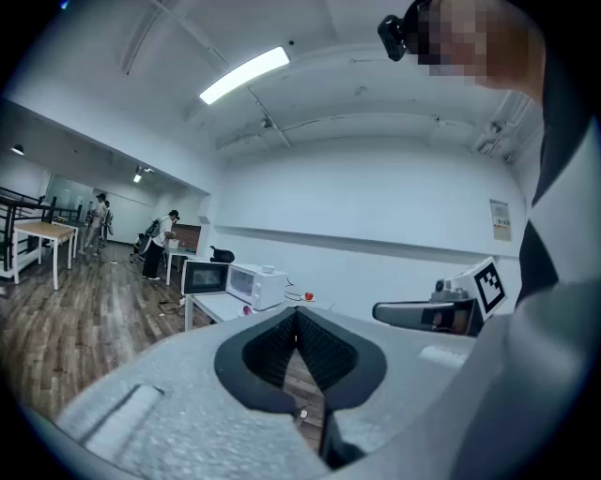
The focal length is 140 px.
farther target (the microwave located at [259, 282], the spot at [192, 250]): the spot at [192, 250]
depth of the spot at [197, 217]: 3.18 metres
the spot at [341, 168] camera range: 1.89 metres
Euclidean the microwave located at [259, 282]–the spot at [191, 171]: 2.86 metres
estimated 3D distance, the spot at [341, 168] to the spot at [197, 217]: 3.47 metres
farthest of the spot at [192, 288] and the spot at [191, 171]: the spot at [191, 171]
